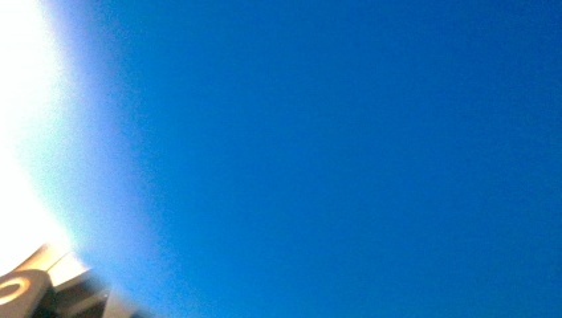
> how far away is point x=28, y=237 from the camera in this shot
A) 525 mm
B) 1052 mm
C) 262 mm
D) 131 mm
C)
